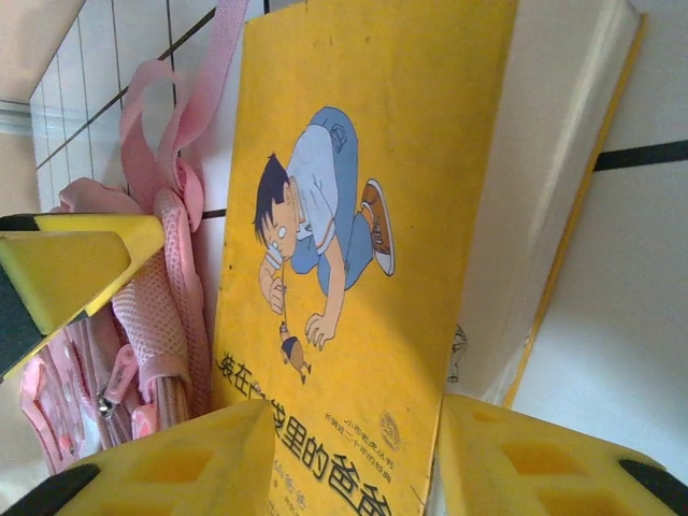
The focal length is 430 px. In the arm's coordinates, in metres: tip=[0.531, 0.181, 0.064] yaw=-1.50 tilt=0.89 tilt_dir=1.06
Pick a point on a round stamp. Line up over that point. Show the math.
Round stamp: pixel (390, 430)
Where the gripper would land: (419, 393)
Error right in the picture ≈ -0.011 m
Error up in the picture ≈ -0.013 m
Picture right, in the arm's axes = (cos(yaw), sin(yaw)) = (cos(-1.50), sin(-1.50)) = (0.071, -0.997)
Picture up, in the arm's axes = (-sin(yaw), cos(yaw)) = (0.997, 0.071)
Move = error right · picture right + error up · picture up = -0.011 · (0.071, -0.997) + (-0.013) · (0.997, 0.071) = (-0.014, 0.010) m
Target = tip + move = (0.531, 0.181) + (-0.014, 0.010) = (0.517, 0.191) m
Distance to move = √((-0.014)² + 0.010²) = 0.017 m
Lined up before moving (within 0.02 m)? 0.017 < 0.02, so yes
